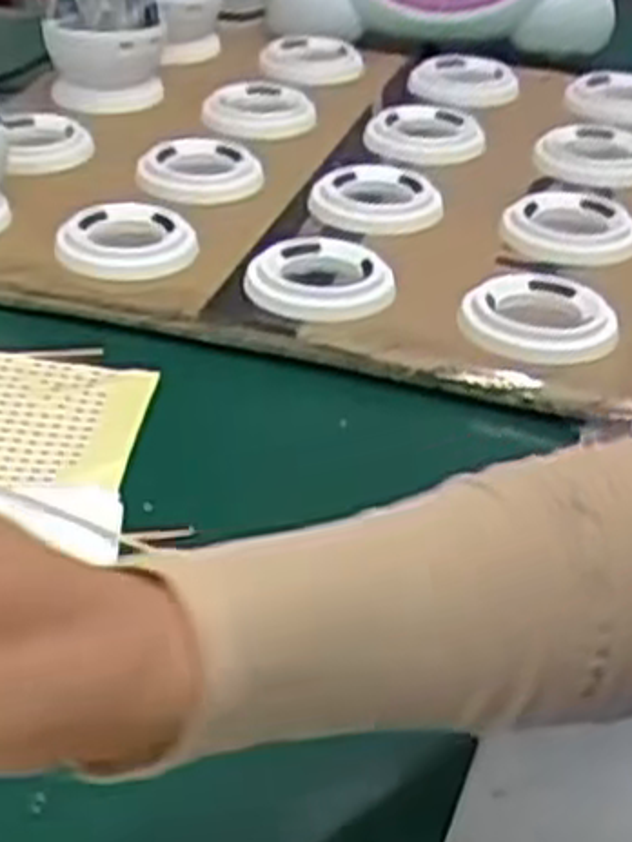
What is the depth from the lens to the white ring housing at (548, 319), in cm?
60.8
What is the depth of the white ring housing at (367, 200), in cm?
72.1
